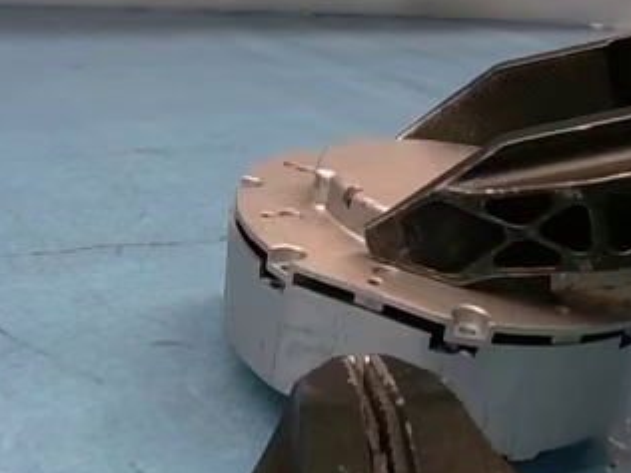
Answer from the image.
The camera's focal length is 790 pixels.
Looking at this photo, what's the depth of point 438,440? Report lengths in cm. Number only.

7.5

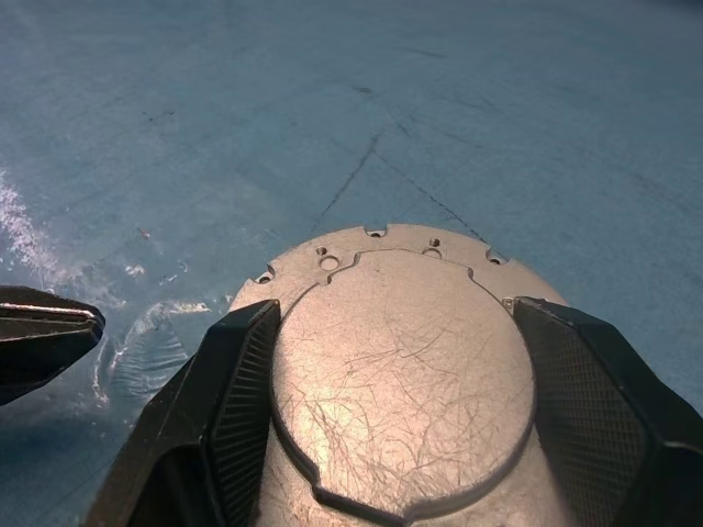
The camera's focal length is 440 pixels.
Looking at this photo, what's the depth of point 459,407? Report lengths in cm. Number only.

8.5

